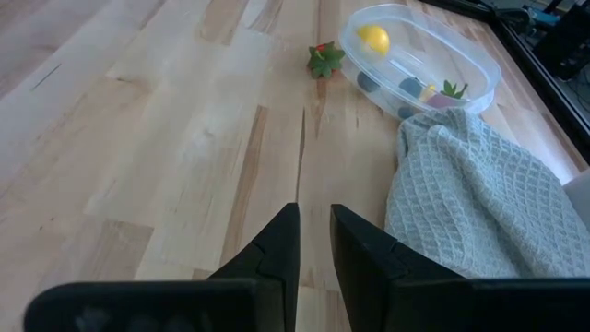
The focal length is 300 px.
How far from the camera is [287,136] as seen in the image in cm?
26.2

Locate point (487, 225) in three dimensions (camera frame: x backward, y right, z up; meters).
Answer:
(-0.188, 0.121, -0.038)

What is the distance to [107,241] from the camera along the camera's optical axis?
0.570 ft

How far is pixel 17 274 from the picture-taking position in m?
0.154

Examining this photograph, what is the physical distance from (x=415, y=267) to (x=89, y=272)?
0.172 m

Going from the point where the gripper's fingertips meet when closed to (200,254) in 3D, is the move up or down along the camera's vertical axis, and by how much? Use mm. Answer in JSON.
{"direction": "down", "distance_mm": 36}

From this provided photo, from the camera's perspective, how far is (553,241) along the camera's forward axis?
17.9 cm

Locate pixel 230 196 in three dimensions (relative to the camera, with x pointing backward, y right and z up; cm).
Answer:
(-21.2, -4.5, -2.2)

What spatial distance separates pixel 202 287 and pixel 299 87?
288 mm

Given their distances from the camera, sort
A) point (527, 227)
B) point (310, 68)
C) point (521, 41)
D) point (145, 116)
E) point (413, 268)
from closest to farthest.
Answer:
1. point (413, 268)
2. point (527, 227)
3. point (145, 116)
4. point (310, 68)
5. point (521, 41)

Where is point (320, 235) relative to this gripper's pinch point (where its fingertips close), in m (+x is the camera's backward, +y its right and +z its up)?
(-0.103, 0.007, -0.031)

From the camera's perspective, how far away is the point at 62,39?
0.263 m

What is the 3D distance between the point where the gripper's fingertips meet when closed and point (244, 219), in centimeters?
10.7

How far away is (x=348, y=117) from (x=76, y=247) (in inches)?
9.39

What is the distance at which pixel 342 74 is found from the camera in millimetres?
342

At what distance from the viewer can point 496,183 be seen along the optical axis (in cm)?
20.0

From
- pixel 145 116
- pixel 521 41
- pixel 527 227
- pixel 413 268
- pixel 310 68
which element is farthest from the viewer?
pixel 521 41

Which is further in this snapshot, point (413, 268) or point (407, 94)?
point (407, 94)

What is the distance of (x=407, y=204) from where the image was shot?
0.198 meters

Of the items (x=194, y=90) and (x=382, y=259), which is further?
(x=194, y=90)

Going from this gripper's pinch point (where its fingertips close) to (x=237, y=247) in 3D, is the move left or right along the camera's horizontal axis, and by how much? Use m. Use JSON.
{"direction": "left", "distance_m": 0.047}

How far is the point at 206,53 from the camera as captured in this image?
302mm

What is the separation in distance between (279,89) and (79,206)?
0.191m

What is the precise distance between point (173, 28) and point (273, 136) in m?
0.171

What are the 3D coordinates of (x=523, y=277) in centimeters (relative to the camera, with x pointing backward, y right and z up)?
(-17.5, 13.4, -6.6)

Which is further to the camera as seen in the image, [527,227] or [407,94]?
[407,94]

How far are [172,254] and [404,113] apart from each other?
23.4cm
